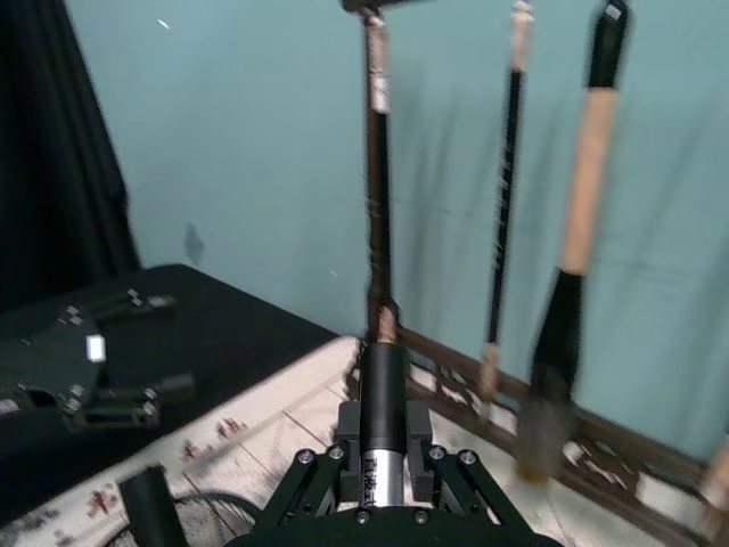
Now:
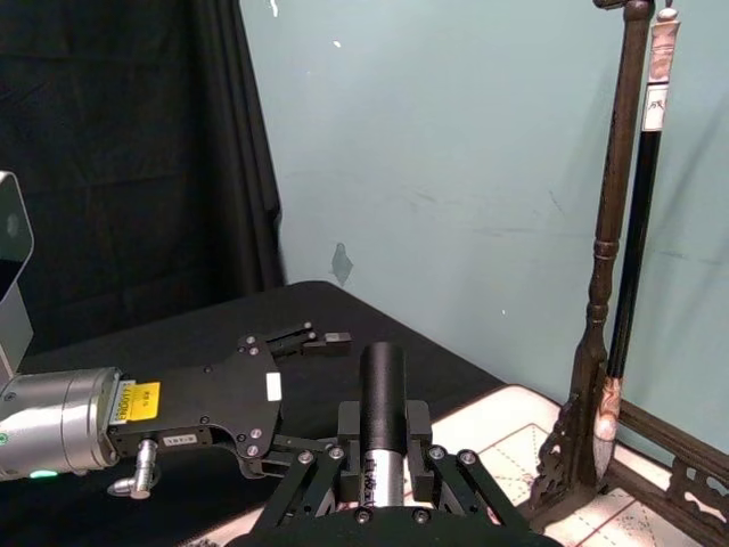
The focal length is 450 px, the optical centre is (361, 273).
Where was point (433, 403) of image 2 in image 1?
[275, 360]
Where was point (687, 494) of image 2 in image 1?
[445, 389]
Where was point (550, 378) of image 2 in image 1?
hidden
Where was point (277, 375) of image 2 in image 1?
[98, 337]
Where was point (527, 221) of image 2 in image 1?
[343, 191]
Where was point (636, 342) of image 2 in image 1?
[428, 285]
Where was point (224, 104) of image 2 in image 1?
[48, 81]
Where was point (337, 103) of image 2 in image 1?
[171, 83]
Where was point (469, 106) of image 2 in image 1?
[287, 89]
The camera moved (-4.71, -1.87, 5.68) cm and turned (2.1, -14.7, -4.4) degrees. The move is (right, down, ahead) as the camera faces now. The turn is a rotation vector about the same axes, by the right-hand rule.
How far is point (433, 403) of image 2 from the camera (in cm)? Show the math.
Match in image 1: (275, 360)
Lens distortion: small
Without the rotation = (275, 360) rotated by (-2.1, 14.7, 4.4) degrees = (384, 373)
Disparity in x = 384 - 433 = -49 px
Pixels from centre = 384 - 361 = 23 px
Depth = (focal length * move right - pixels from centre * move ahead) / disparity = (450 * (-4.71) - 23 * 5.68) / (-49) = (-2119.5 - 130.64) / (-49) = -2250.14 / (-49) = 45.9 cm
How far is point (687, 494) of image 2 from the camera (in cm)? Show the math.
Match in image 1: (445, 389)
Lens distortion: small
Without the rotation = (445, 389) rotated by (-2.1, 14.7, 4.4) degrees = (564, 429)
Disparity in x = 564 - 687 = -123 px
Pixels from centre = 564 - 361 = 203 px
Depth = (focal length * move right - pixels from centre * move ahead) / disparity = (450 * (-4.71) - 203 * 5.68) / (-123) = (-2119.5 - 1153.04) / (-123) = -3272.54 / (-123) = 26.6 cm
